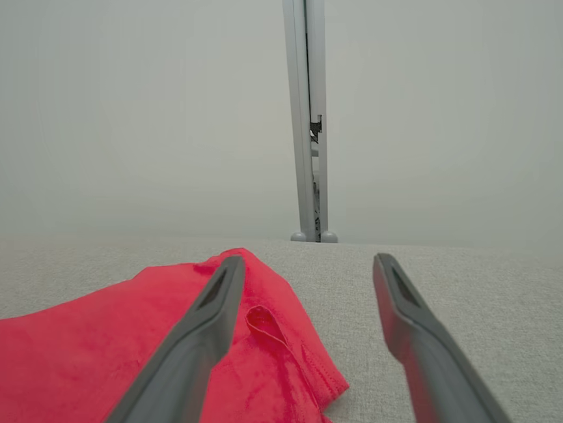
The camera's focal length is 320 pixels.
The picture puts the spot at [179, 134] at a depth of 28 inches.
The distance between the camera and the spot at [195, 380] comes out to 3 inches.
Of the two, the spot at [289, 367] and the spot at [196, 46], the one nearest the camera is the spot at [289, 367].
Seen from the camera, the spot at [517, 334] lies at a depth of 10 inches.
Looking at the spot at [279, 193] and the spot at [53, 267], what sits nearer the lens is the spot at [53, 267].
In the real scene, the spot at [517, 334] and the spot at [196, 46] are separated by 27 inches, point to point.
